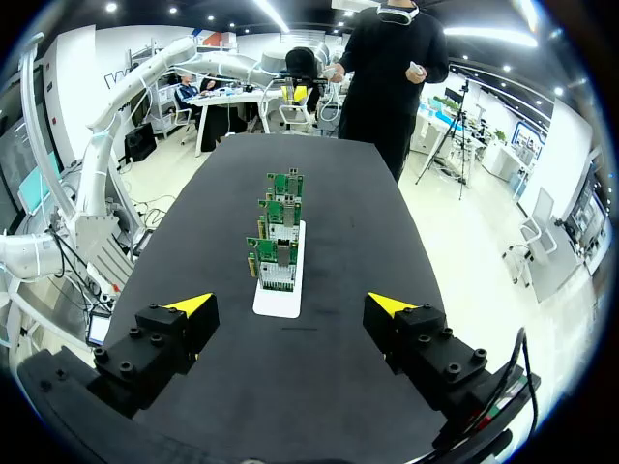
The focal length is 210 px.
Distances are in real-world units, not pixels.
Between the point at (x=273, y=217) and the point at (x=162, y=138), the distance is 4.024 metres.
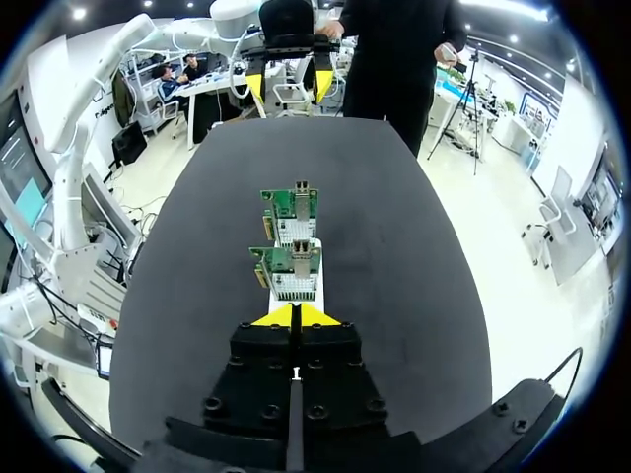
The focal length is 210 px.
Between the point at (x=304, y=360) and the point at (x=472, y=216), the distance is 2.013 metres.
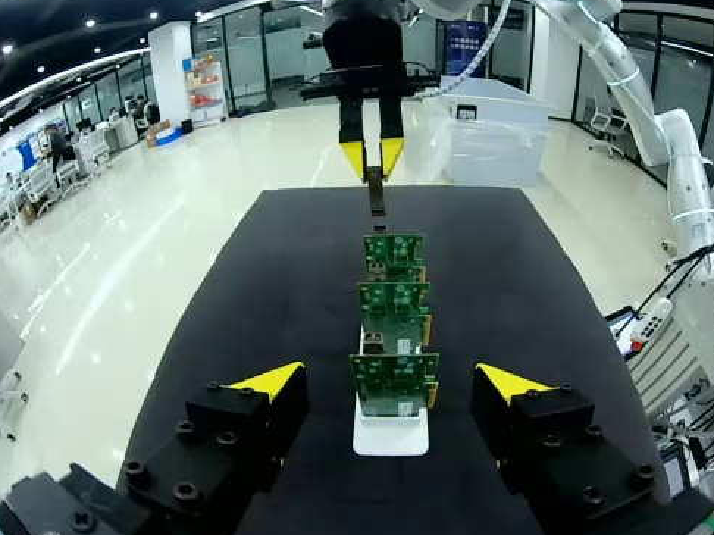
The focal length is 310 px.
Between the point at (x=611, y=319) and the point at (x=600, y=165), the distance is 3.290 metres.
